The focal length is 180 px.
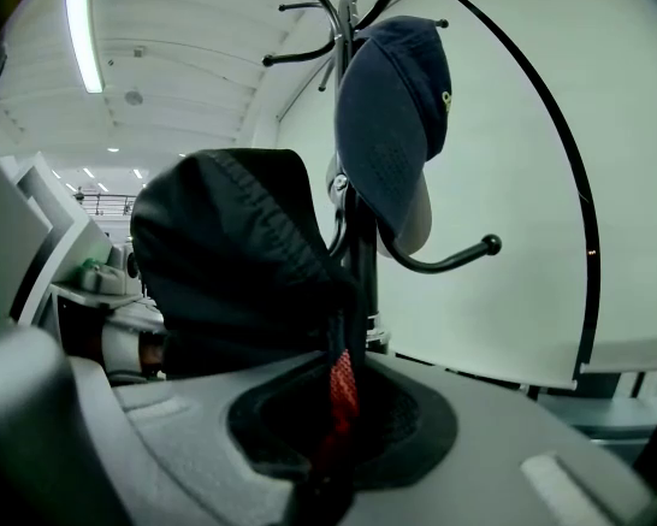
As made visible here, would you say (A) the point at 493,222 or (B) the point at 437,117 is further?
(A) the point at 493,222

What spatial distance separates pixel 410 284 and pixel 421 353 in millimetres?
206

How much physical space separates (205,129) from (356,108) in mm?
3051

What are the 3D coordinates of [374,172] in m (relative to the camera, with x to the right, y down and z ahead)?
(0.026, -0.052, 0.096)

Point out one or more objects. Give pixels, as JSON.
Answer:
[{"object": "black cap", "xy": [238, 255]}]

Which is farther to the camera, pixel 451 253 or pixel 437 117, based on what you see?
pixel 451 253

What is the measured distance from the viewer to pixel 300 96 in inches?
49.40

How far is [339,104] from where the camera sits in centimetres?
8.0

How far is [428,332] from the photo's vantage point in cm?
44.2

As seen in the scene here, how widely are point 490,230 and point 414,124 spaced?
15.28 inches

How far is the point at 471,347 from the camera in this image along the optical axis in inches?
13.61

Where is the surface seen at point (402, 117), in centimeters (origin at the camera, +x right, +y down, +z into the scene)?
(4.5, -9.3, 9.1)

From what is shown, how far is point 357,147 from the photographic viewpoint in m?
0.088

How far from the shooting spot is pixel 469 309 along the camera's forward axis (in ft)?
1.175

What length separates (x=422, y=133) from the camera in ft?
0.333

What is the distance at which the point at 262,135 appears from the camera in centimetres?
152.9

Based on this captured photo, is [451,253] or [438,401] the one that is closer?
[438,401]

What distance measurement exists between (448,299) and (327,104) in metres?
1.223
